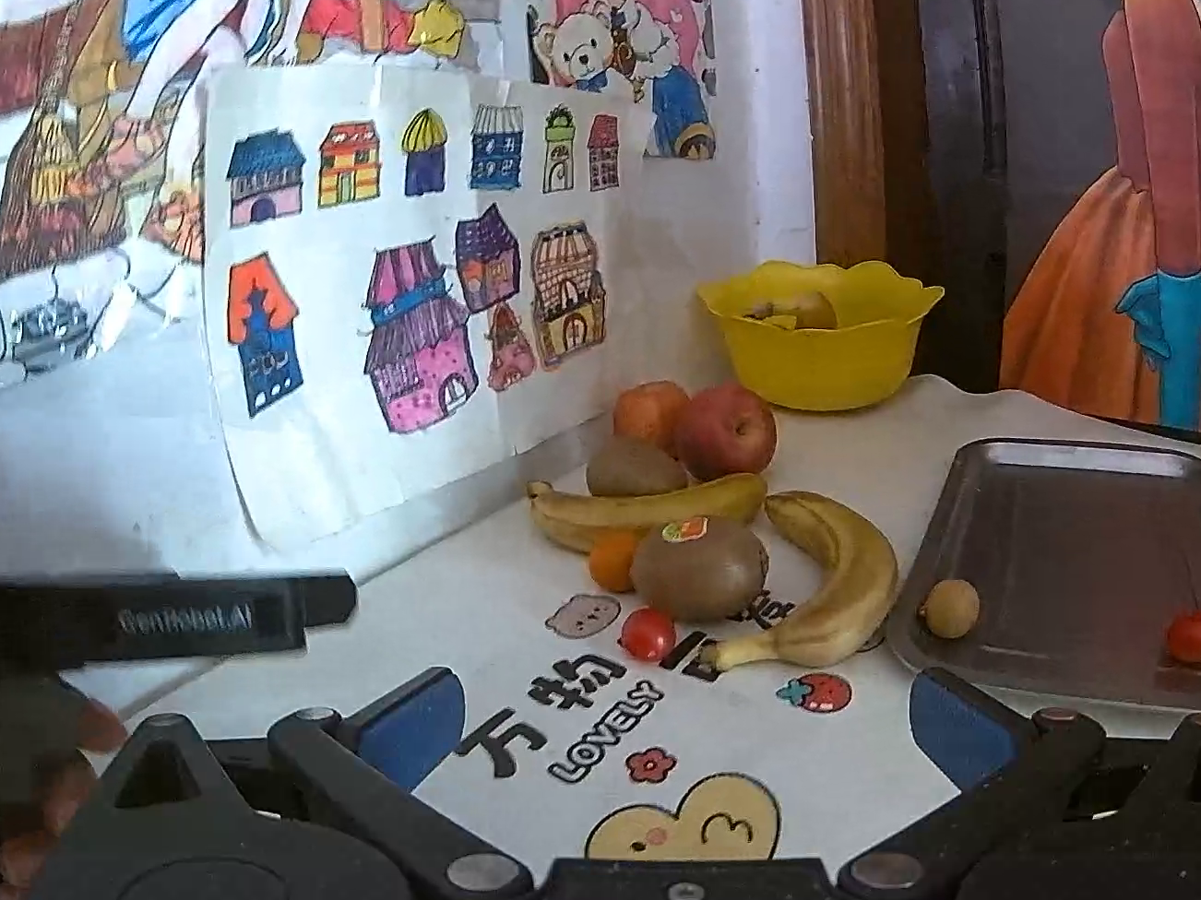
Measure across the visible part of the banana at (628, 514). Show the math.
Real span ~ 13.9 cm
Edge pixels: (532, 518), (758, 510)
Span in pixels = sqrt((758 - 532)**2 + (518 - 510)**2) = 226 px
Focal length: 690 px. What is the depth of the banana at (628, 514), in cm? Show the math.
Distance from the camera = focal length * real span / span in pixels = 690 * 13.9 / 226 = 42.4 cm
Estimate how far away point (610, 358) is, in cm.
55.4
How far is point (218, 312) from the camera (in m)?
0.280
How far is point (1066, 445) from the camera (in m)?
0.479
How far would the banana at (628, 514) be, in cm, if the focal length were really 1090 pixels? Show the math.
Distance from the camera = focal length * real span / span in pixels = 1090 * 13.9 / 226 = 67.0 cm
